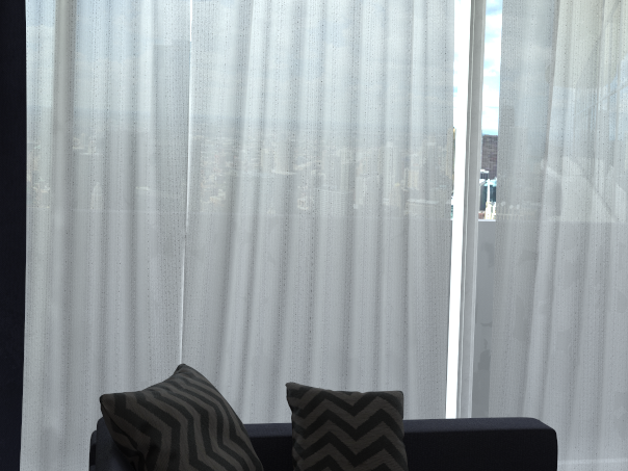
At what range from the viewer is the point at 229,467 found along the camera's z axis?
2.71 meters

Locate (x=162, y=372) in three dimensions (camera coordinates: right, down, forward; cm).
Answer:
(-60, 54, 365)

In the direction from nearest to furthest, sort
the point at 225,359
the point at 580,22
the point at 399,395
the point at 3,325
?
the point at 399,395
the point at 3,325
the point at 225,359
the point at 580,22

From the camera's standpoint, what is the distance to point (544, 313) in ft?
12.9

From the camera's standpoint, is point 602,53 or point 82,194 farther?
point 602,53

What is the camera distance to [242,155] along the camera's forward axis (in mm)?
3670

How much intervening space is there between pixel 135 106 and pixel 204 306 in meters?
0.84

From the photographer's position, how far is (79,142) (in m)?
3.50

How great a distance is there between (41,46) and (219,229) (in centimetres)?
98

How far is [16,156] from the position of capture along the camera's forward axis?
11.2 ft

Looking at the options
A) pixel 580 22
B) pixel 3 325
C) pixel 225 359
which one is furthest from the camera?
pixel 580 22

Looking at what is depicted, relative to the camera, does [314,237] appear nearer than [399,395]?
No

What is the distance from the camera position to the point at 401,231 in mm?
3797

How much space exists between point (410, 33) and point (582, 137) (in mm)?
880

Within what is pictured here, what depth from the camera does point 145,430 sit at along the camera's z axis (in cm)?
256

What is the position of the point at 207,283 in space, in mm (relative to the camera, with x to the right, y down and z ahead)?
(-427, 191, 3695)

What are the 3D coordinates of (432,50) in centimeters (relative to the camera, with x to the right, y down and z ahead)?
(50, -78, 383)

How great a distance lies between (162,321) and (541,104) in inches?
70.8

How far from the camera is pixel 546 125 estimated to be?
3822mm

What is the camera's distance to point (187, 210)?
362 centimetres

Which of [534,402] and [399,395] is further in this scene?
[534,402]

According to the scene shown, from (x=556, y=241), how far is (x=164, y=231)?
1.65m

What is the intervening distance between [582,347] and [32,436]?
2.31m
